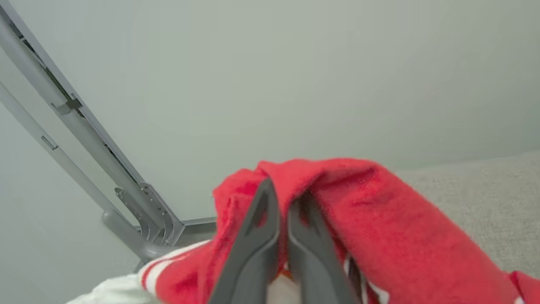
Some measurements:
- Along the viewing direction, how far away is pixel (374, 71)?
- It's roughly 55.5 centimeters from the lens.
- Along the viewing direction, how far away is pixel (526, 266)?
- It's roughly 20.8 centimeters from the lens.
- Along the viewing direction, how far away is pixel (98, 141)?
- It's roughly 79.1 centimeters from the lens.
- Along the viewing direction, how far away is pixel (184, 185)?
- It's roughly 84.3 centimeters from the lens.
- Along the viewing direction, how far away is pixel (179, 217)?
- It's roughly 93.7 centimeters from the lens.
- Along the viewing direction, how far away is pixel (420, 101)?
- It's roughly 56.6 centimeters from the lens.
